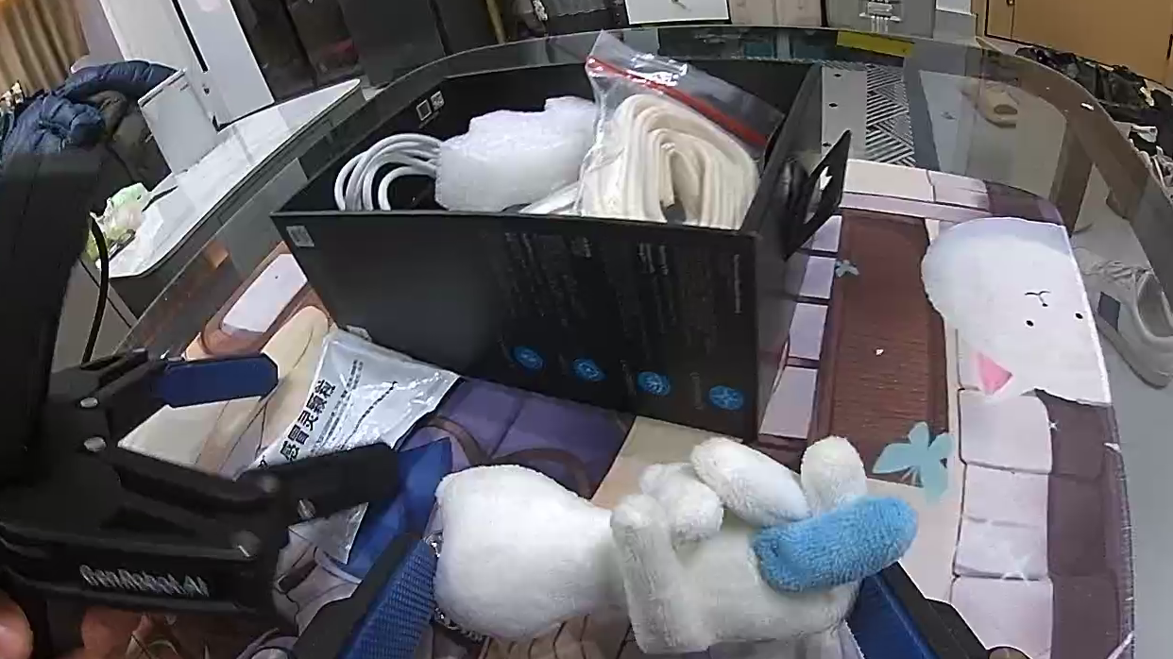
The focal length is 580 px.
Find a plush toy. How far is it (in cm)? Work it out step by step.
Pixel: (728, 547)
Endpoints: (664, 465), (687, 652)
Size in the image = sqrt((687 - 664)^2 + (652 - 465)^2) = 188 px
True size: about 3.5 cm
Depth = focal length * true size / size in the image = 580 * 3.5 / 188 = 10.8 cm
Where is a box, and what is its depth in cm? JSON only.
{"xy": [634, 316], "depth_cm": 14.9}
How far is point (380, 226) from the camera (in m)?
0.158
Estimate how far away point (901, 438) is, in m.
0.164
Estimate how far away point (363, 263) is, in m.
0.177
